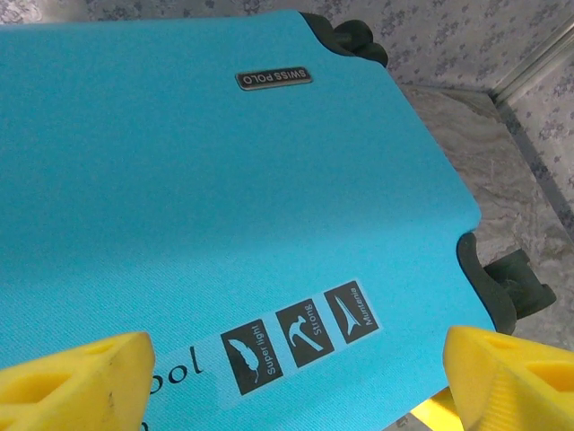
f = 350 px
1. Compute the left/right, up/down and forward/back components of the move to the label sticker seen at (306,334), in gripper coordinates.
5 millimeters right, then 52 millimeters down, then 59 millimeters forward
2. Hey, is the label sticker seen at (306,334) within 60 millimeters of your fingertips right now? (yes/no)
No
